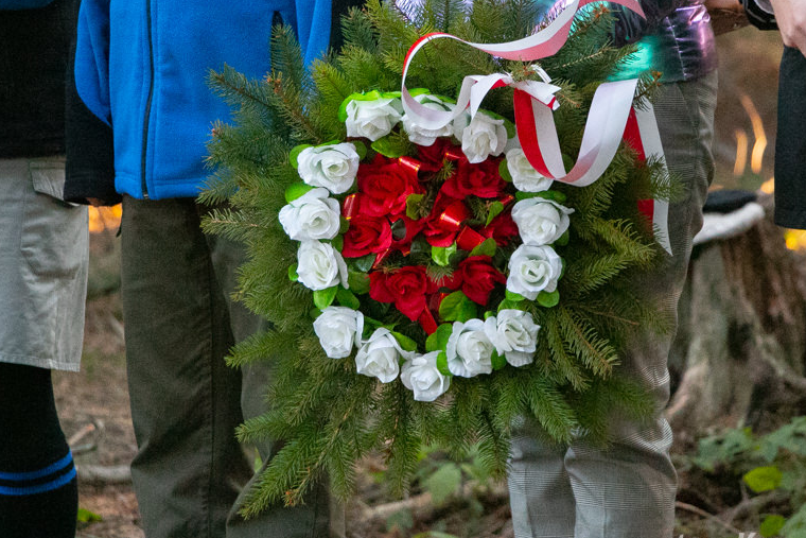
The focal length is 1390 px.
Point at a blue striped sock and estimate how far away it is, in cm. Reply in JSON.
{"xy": [34, 479], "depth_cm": 198.0}
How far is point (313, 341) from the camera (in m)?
1.514
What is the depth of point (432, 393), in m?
1.475
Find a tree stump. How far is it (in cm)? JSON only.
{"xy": [750, 333], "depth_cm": 289.7}
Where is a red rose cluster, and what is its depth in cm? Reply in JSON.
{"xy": [435, 227], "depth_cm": 148.5}
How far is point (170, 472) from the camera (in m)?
1.882
